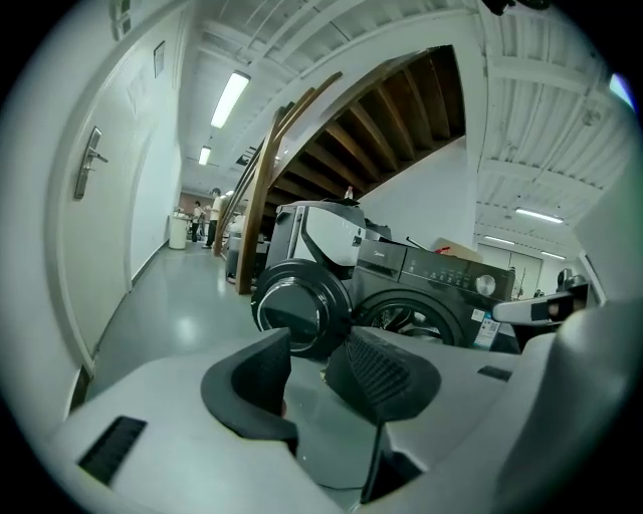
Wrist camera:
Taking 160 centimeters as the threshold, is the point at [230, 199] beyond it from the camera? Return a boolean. True
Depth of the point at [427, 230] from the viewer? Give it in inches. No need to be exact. 66 inches
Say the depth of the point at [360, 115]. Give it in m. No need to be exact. 1.09 meters
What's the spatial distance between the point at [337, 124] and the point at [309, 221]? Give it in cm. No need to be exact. 109 centimeters
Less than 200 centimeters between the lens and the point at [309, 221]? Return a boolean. True
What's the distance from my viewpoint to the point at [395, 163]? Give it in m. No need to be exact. 1.78 meters
